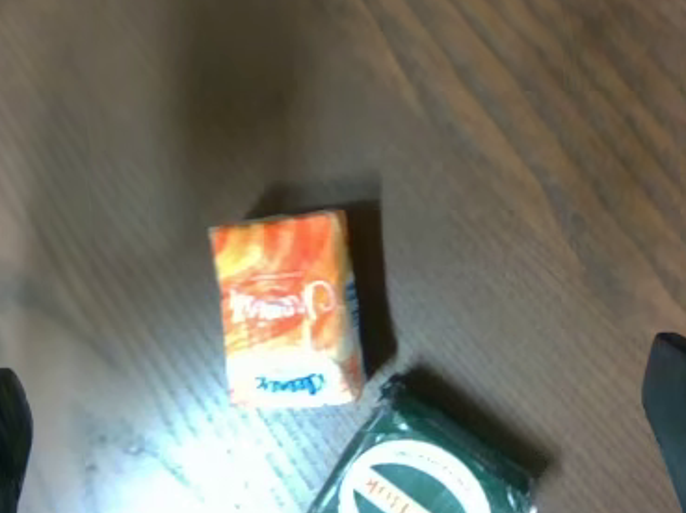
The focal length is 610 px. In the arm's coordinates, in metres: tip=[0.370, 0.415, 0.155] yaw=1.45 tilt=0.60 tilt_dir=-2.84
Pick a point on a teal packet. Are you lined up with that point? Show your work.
Teal packet: pixel (421, 473)
Where the gripper would land if lowered straight down: (423, 313)
Error right in the image ≈ 0.001 m
Error up in the image ≈ -0.056 m
Image right, in the arm's axes = (cos(yaw), sin(yaw)) = (cos(1.45), sin(1.45)) = (0.121, 0.993)
Image up, in the arm's axes = (-sin(yaw), cos(yaw)) = (-0.993, 0.121)
Move = error right · image right + error up · image up = 0.001 · (0.121, 0.993) + (-0.056) · (-0.993, 0.121) = (0.056, -0.006) m
Goal = tip + move = (0.370, 0.415) + (0.056, -0.006) = (0.426, 0.409) m
Distance to move = √(0.056² + (-0.006)²) = 0.056 m
Lined up (within 0.02 m)? 0.056 ≥ 0.02, so no
